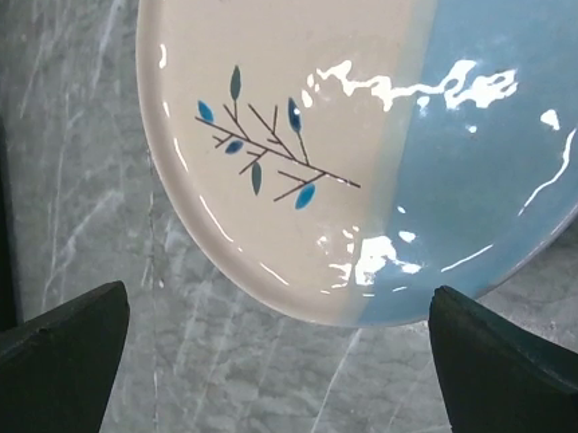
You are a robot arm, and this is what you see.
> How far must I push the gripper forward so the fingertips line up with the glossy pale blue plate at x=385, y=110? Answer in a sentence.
Depth-wise, along the approach, the glossy pale blue plate at x=385, y=110 lies in front of the fingers by 5.9 cm.
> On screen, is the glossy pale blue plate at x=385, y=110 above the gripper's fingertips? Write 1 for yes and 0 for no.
1.
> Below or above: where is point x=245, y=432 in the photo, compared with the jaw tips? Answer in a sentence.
In the photo, point x=245, y=432 is below the jaw tips.
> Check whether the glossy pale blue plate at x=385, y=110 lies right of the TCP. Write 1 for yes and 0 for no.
1
